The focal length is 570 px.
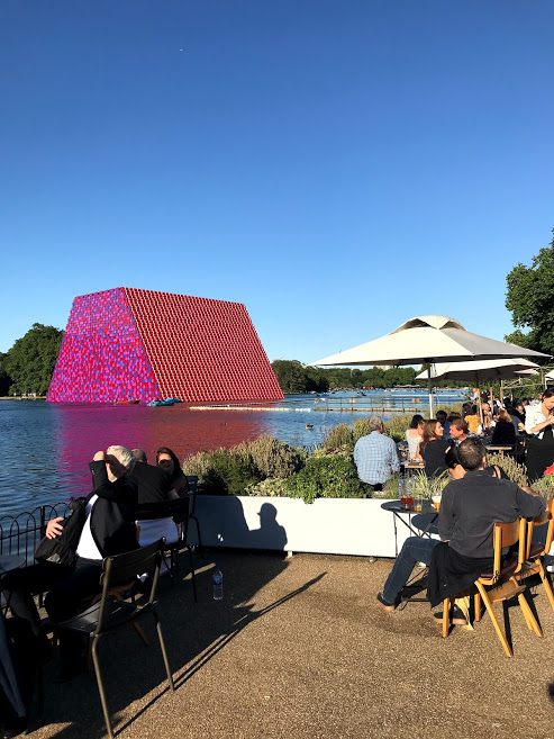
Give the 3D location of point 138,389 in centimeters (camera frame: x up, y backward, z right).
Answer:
(-232, -6562, -1588)

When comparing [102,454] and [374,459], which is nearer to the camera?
[102,454]

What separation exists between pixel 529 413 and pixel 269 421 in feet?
88.7

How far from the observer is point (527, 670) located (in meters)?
3.26

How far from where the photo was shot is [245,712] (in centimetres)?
293

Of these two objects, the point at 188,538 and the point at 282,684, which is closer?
the point at 282,684

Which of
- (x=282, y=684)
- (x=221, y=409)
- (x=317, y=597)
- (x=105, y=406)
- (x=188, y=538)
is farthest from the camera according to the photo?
(x=105, y=406)

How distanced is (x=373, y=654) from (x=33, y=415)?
51.6 meters

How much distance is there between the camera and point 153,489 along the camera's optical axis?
15.8 ft

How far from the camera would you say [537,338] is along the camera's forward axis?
98.8ft

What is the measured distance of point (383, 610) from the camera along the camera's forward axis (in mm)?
4258

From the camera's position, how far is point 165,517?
4762 millimetres

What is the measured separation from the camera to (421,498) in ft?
16.5

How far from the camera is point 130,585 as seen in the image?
3.60 m

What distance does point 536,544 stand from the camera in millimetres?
3910

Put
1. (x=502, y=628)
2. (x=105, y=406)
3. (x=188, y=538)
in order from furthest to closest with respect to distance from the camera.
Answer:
(x=105, y=406) → (x=188, y=538) → (x=502, y=628)

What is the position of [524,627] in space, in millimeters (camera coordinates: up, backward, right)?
(-1755, -3895, 1686)

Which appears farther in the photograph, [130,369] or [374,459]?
[130,369]

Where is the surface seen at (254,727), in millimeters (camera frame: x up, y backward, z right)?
(-1751, -2799, -110)

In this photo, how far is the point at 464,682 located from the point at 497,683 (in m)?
0.17

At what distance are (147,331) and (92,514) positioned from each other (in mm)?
63531

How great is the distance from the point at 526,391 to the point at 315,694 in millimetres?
35238

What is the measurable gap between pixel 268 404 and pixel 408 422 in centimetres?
5174
